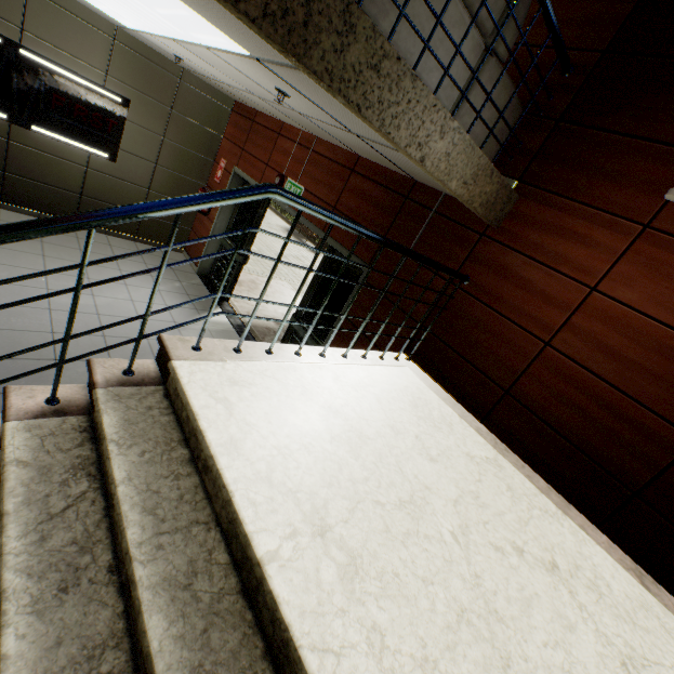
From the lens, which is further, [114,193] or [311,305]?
[114,193]

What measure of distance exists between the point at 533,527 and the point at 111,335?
4762 millimetres

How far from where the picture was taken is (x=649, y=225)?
2.36 m

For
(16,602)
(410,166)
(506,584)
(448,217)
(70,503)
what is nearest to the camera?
(16,602)

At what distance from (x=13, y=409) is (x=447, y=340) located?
3.07 m

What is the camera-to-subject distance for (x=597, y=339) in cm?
251

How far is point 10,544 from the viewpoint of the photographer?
3.74 feet

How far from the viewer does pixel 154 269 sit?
154 cm

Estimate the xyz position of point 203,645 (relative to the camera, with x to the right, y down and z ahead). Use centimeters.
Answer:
(-39, 91, 103)

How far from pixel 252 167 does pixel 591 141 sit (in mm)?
5022

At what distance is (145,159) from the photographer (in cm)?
638

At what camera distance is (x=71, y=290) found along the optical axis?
4.60 feet

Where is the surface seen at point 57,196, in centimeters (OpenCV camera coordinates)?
(-486, -245, 597)

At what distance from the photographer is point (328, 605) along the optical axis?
1121 millimetres

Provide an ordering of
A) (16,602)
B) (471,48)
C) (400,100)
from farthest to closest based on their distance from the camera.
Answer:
1. (471,48)
2. (400,100)
3. (16,602)

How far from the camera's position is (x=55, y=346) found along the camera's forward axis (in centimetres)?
378

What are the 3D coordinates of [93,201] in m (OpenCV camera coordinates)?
(-4.47, -2.49, 6.30)

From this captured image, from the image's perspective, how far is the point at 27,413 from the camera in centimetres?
153

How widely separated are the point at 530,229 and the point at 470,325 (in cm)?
92

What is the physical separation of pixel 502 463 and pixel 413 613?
64.8 inches

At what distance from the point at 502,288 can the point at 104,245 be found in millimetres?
6722

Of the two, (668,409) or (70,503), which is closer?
(70,503)
